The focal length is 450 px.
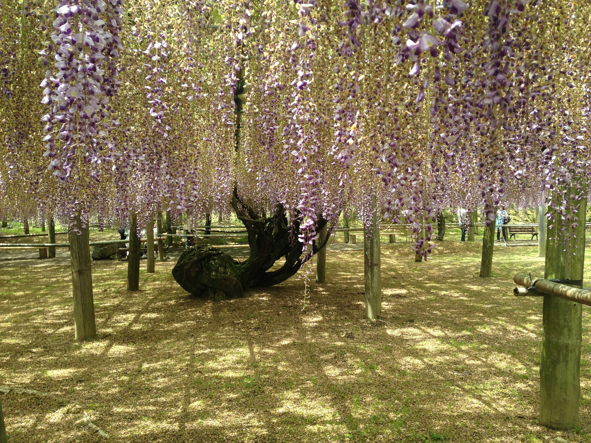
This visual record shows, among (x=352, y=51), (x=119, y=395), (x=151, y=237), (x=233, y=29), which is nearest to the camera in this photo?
(x=352, y=51)

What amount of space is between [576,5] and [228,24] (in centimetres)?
237

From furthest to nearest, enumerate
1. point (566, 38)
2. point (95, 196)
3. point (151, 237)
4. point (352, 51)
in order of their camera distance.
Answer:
point (151, 237) → point (95, 196) → point (566, 38) → point (352, 51)

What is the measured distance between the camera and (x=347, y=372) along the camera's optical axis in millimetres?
4543

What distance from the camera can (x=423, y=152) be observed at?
2.10 metres

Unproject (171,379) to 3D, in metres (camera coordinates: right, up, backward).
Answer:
(-1.22, -1.55, -4.39)

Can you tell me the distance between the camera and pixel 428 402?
152 inches

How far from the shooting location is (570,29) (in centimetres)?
227

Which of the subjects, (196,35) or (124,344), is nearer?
(196,35)

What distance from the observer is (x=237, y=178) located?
7258mm

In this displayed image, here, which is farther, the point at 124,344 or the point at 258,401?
the point at 124,344

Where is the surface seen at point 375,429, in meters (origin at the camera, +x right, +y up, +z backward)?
(0.61, -1.60, -3.42)

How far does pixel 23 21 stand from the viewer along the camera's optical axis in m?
3.32

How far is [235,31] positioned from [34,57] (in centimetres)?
154

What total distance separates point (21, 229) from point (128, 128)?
27.1 m

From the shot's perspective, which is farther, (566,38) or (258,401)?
(258,401)

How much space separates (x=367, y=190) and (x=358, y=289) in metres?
2.82

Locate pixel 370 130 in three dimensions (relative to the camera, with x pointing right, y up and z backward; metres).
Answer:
(0.37, 0.45, -2.24)

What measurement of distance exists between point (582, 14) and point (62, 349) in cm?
582

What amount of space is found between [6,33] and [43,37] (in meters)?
0.25

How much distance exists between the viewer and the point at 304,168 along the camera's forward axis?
2.50m

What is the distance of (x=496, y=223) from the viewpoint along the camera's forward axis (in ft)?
47.5

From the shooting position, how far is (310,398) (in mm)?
3953
